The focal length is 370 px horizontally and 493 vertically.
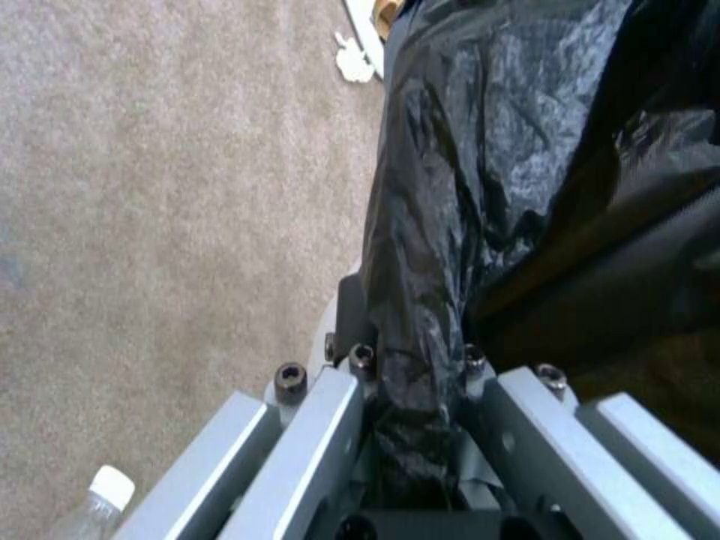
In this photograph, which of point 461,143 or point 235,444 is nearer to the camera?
point 235,444

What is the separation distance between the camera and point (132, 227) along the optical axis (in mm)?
407

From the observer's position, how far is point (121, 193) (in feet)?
1.333

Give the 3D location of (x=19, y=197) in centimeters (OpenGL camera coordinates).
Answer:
(-32.1, 5.0, -34.2)

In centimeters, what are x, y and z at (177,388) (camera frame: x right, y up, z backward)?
(-20.2, -10.0, -40.4)

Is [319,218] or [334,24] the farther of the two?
[334,24]

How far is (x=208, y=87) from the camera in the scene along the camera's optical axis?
0.520 metres

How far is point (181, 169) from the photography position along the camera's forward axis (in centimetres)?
46.3

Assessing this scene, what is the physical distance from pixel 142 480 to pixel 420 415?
37.5 centimetres

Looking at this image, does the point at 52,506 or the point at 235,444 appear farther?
the point at 52,506

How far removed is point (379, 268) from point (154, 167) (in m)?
0.423

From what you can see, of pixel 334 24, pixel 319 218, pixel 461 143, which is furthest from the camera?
pixel 334 24

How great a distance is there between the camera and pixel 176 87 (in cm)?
48.5

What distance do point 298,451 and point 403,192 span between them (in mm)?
65

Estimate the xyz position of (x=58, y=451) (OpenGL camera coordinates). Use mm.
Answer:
(-268, -122, -323)

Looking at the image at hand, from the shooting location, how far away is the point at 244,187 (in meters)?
0.528

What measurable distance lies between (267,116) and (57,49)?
10.43 inches

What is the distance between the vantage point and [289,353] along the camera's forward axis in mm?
520

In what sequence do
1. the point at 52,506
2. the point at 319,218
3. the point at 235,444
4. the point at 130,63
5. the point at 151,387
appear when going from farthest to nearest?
the point at 319,218 → the point at 130,63 → the point at 151,387 → the point at 52,506 → the point at 235,444

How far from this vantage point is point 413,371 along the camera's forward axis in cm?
10.3

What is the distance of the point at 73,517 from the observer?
1.010ft

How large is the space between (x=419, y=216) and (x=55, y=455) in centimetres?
38.1

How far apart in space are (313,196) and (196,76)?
0.715ft
